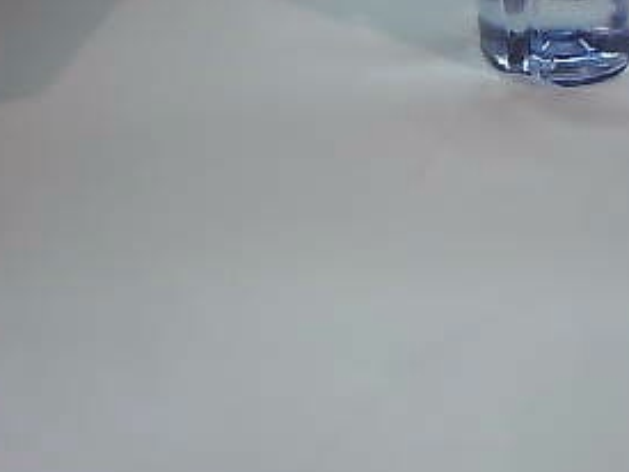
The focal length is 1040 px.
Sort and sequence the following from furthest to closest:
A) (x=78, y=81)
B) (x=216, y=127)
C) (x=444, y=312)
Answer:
(x=78, y=81)
(x=216, y=127)
(x=444, y=312)

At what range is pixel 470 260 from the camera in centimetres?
29.2

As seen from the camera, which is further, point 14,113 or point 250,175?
point 14,113

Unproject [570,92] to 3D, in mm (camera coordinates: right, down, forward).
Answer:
(87, -49, 346)

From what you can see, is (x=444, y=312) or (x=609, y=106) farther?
(x=609, y=106)

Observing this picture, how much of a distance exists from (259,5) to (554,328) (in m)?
0.210

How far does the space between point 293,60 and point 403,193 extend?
9.1cm

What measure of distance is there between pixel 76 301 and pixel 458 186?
0.115 metres

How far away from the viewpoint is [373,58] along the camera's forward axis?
1.244 ft

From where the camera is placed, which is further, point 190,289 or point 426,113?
point 426,113

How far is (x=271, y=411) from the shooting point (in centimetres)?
26.4

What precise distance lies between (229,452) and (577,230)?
0.115 m

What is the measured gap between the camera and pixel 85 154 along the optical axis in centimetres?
35.8

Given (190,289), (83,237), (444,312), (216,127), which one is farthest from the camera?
(216,127)

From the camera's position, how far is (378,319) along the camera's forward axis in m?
0.280

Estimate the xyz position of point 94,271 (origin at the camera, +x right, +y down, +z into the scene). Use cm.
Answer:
(-6.2, 1.0, 31.3)

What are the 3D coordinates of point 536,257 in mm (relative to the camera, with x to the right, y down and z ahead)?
(62, 6, 289)

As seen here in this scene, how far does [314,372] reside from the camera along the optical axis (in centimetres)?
27.1

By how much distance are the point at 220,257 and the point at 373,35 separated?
0.415 ft

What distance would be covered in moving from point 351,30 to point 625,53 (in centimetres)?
10.6

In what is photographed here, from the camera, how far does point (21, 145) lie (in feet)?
1.201

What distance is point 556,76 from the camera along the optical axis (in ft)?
1.145

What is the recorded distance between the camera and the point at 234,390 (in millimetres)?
271
